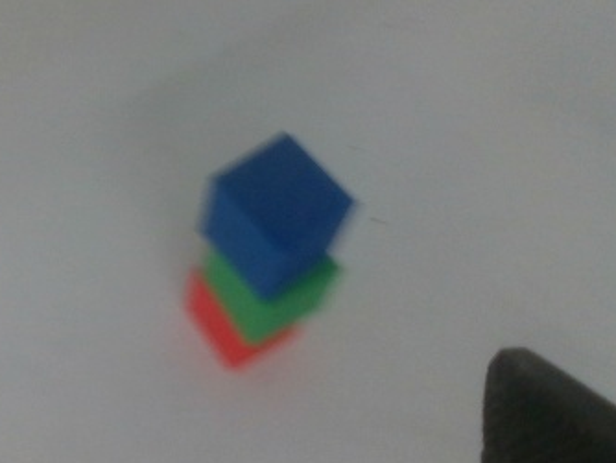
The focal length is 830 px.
Prompt: Based on this photo, what's the distance between the blue cube seen at <279, 205> and the green cube seen at <264, 316> in centimetres?
Response: That's roughly 7.3cm.

Prompt: Could you tell me the width of the blue cube seen at <279, 205> in centimetres?
Response: Looks like 6.4cm.

